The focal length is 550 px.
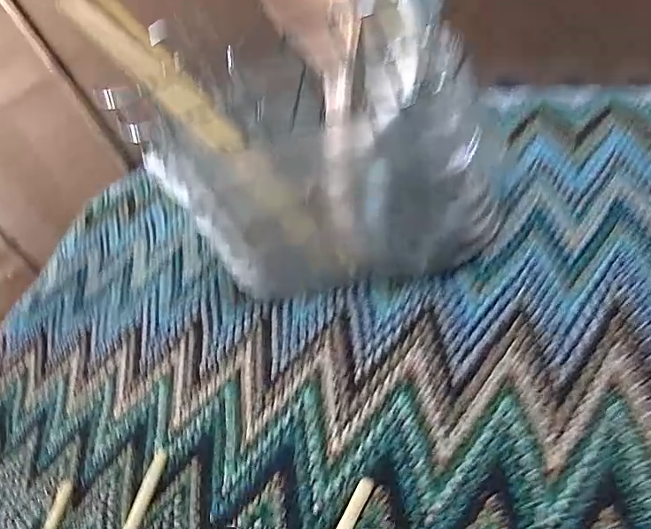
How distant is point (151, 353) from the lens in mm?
286

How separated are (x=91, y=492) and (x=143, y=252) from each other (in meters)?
0.177

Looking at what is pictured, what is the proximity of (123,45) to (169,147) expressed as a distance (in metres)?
0.056

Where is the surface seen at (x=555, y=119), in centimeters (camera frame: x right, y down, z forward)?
(13.9, -9.5, 30.8)

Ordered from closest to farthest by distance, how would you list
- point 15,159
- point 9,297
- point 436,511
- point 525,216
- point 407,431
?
point 436,511 < point 407,431 < point 525,216 < point 15,159 < point 9,297

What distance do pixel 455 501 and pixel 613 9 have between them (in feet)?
0.992

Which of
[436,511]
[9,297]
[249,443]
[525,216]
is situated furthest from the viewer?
[9,297]

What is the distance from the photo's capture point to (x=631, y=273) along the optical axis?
21.3cm

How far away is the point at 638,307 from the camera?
7.93 inches

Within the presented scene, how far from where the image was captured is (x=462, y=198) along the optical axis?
22.4 cm

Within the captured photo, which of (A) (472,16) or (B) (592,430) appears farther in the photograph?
(A) (472,16)

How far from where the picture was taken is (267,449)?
0.217 metres

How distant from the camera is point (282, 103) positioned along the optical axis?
21.1 cm

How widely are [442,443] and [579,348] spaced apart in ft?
0.222

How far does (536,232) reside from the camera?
250mm

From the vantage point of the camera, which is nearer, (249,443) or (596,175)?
(249,443)

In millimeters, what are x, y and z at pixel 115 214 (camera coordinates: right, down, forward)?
(-167, -46, 422)

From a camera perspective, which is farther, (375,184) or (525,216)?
(525,216)

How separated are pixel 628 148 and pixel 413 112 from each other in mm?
154

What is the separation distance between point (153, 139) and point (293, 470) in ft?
0.492

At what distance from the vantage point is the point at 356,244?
0.792ft

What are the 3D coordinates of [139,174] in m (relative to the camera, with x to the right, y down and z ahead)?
(-0.160, -0.085, 0.460)

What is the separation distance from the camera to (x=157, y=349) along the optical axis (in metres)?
0.287
